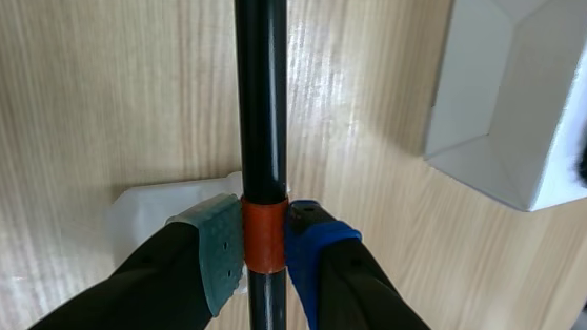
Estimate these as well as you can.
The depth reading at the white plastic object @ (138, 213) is 7.2 inches.
